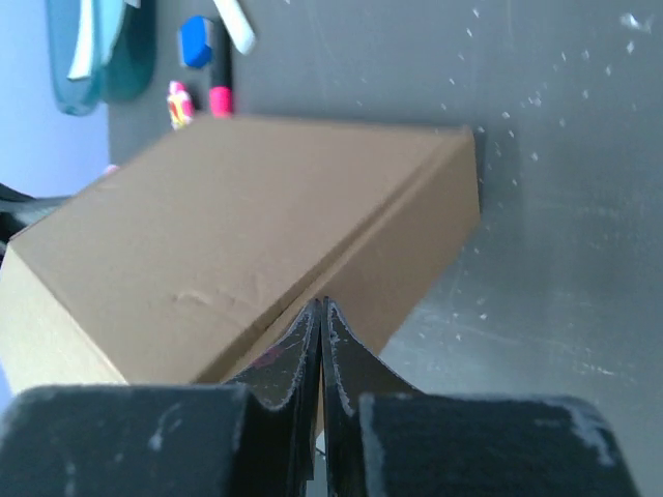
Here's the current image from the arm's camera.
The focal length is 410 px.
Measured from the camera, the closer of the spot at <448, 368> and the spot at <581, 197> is the spot at <581, 197>.
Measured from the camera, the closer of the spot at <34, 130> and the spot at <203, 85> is the spot at <203, 85>.
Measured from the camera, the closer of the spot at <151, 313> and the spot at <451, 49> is the spot at <151, 313>.
